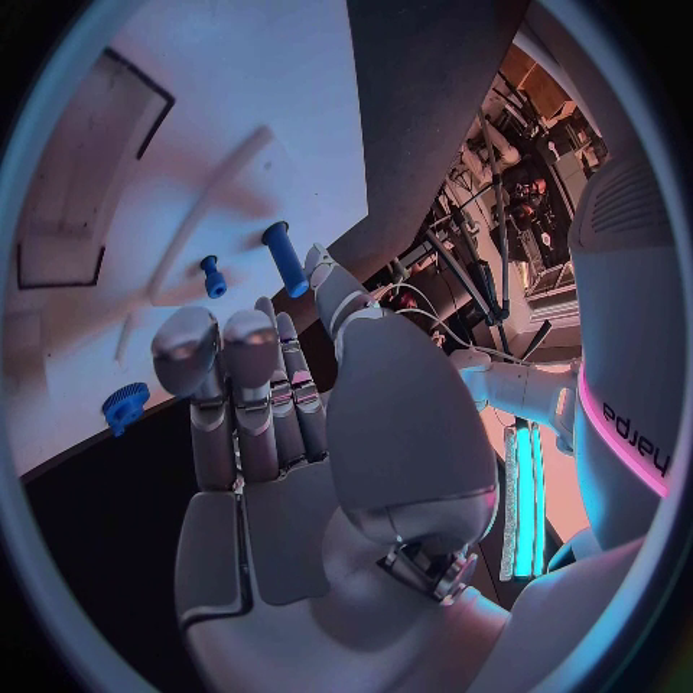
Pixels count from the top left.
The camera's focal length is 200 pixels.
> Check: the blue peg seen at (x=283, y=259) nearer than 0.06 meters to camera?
no
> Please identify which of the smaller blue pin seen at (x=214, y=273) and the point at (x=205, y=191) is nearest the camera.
point at (x=205, y=191)
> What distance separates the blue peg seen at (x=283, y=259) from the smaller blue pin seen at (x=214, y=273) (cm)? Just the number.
4.6
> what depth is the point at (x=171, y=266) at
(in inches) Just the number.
3.3
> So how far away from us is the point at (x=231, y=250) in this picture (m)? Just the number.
0.115
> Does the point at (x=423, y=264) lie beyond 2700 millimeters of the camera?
no
